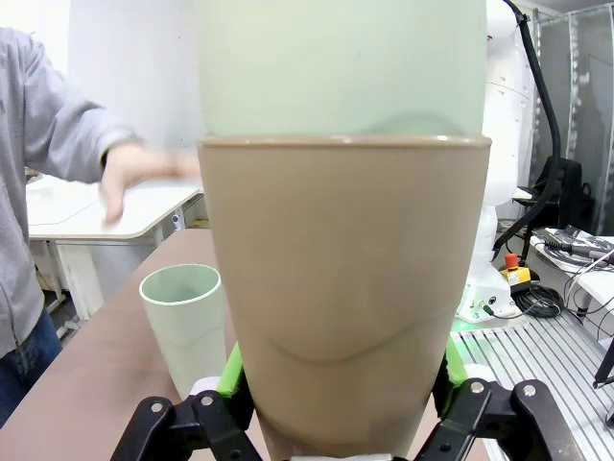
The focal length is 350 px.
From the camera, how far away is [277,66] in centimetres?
6.4

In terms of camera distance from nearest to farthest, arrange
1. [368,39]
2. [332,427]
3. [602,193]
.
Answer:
[368,39] < [332,427] < [602,193]

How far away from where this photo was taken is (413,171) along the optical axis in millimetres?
62

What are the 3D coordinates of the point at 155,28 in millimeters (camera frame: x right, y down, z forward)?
(-1271, -1753, 2352)

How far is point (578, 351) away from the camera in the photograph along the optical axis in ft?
1.976

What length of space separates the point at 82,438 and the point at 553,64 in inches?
159.28

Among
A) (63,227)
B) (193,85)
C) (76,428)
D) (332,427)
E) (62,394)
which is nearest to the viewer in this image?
(332,427)

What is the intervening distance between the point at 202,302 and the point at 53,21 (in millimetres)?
2086

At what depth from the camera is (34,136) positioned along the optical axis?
0.414 m

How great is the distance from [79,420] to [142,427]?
38.6cm

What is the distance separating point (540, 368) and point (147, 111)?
281.5 cm

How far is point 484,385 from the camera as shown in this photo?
3.53 inches

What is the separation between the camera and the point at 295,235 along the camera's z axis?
0.226 feet

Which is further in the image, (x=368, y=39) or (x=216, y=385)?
(x=216, y=385)

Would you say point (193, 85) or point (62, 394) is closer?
point (62, 394)

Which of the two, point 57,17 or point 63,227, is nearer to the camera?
point 63,227

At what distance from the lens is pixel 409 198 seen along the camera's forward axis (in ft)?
0.211

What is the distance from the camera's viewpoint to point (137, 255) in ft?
7.144

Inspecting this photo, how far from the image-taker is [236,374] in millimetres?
109

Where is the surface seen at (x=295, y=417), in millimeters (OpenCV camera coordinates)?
(-3, 53, 94)

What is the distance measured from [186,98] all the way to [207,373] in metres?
3.342

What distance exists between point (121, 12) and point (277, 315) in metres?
2.668

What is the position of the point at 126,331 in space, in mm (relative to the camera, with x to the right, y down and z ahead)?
(-302, 156, 511)
